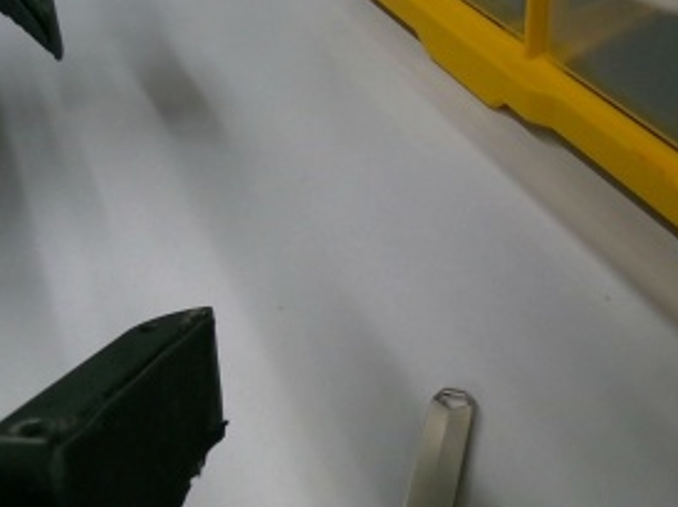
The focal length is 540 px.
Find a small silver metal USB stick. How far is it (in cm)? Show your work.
Location: (439, 463)
Edges: (416, 456), (464, 466)
Apparent span = √((464 − 416)² + (466 − 456)²) = 49 px
Real span ≈ 1.3 cm
Distance = focal length × real span / apparent span = 540 × 1.3 / 49 = 14.3 cm
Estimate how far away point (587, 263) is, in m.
0.179
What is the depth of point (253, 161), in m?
0.225
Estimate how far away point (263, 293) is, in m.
0.186
